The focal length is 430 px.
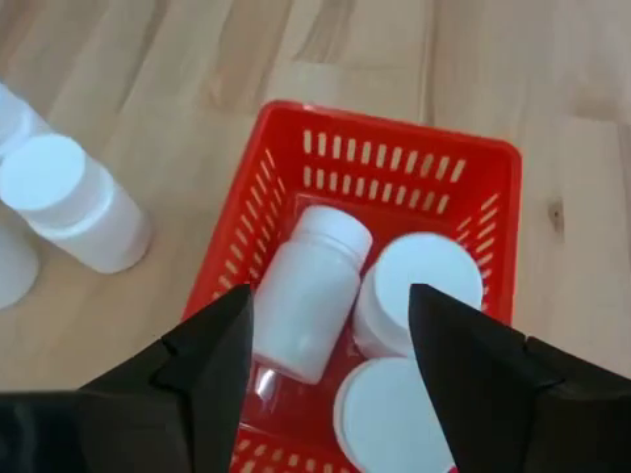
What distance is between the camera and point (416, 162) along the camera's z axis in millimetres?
200

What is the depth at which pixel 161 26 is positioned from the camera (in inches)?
11.48

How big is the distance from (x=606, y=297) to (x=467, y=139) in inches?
4.34

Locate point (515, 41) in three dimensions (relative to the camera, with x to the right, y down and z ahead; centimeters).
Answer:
(13.1, -12.8, 28.2)

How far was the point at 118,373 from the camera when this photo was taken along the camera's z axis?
0.061 metres

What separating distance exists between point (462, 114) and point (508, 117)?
1.07 inches

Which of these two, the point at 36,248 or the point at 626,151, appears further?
the point at 626,151

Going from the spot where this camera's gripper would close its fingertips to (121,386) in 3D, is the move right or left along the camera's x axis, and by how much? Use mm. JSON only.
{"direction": "left", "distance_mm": 33}

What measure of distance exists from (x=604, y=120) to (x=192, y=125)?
0.245m

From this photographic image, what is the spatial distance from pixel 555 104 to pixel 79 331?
29.7cm

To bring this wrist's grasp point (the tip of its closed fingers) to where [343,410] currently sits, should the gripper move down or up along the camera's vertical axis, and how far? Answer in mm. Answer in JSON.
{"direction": "down", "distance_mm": 34}

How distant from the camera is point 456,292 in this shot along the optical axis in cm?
14.1

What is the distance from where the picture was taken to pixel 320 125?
0.195 metres

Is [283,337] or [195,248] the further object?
[195,248]

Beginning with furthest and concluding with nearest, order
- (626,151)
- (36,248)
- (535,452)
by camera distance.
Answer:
(626,151) → (36,248) → (535,452)

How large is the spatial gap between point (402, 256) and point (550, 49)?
0.724 feet

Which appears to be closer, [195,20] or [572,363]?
[572,363]

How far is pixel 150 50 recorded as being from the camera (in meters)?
0.283

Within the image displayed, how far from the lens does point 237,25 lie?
29.1 cm

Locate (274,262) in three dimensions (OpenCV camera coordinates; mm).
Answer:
(-18, 11, 187)

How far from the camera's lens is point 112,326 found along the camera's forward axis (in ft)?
0.690

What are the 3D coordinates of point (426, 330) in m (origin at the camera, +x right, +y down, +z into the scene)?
(0.025, 0.021, 0.097)

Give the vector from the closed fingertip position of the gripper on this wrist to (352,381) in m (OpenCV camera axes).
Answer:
(0.005, 0.027, 0.022)

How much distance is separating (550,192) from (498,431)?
20.1 centimetres

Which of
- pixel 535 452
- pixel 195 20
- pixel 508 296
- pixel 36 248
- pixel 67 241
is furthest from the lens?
pixel 195 20

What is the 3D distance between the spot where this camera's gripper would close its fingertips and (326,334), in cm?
6.3

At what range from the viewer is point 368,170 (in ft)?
0.695
